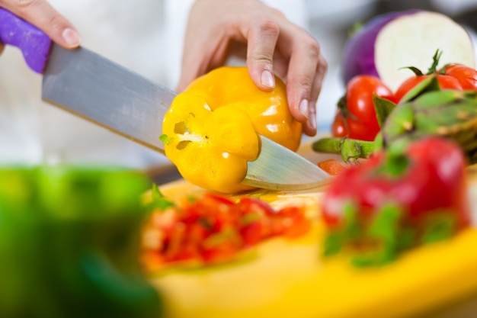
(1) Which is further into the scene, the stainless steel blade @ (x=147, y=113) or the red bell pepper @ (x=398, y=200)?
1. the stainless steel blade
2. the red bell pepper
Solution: 1
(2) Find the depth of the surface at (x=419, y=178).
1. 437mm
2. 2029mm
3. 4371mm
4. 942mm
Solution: 1
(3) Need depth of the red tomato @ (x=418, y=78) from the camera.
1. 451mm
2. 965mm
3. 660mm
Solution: 3
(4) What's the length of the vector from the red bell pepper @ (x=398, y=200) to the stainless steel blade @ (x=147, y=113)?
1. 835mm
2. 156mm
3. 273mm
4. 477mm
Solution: 3
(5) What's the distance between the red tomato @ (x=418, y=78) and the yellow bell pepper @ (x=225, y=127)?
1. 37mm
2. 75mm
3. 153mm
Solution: 3
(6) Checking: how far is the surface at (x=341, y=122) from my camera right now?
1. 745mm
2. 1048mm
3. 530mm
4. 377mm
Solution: 1
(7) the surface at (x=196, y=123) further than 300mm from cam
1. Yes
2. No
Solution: 1
